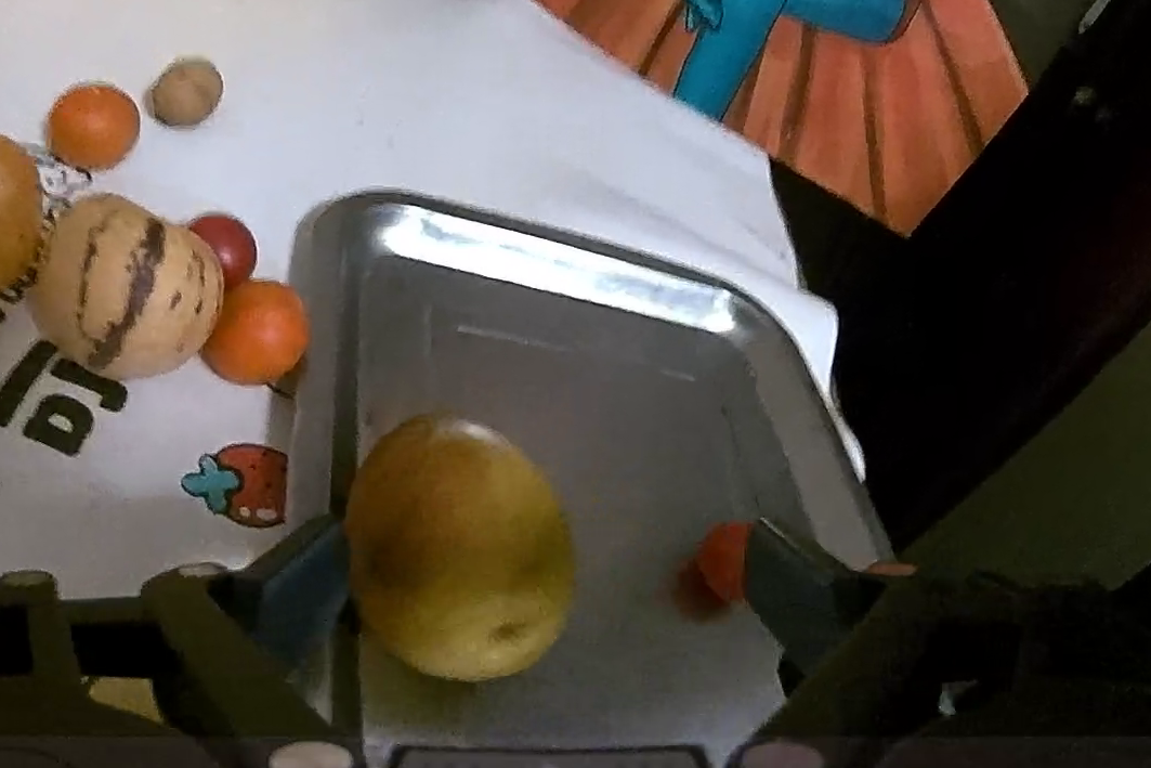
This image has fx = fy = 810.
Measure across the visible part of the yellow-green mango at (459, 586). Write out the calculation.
Actual size ≈ 5.8 cm
Edge pixels: (459, 420), (459, 682)
Size in the image = 682 − 420 = 262 px
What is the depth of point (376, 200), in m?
0.289
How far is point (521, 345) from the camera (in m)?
0.288
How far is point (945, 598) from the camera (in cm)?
9.0
